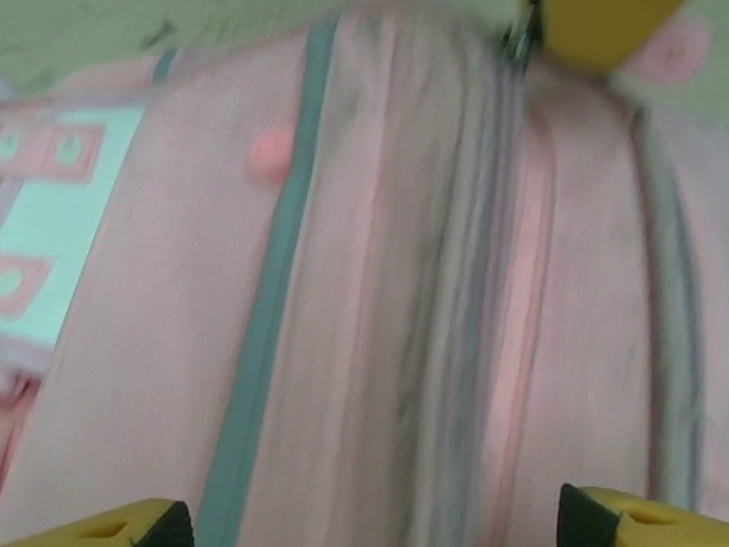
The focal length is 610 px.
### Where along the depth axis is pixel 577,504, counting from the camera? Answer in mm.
85 mm

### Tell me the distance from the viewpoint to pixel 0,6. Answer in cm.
51.3 cm

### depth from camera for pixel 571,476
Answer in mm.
128 mm

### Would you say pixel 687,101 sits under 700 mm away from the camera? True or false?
true

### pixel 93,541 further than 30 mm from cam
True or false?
true

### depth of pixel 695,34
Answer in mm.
341 mm

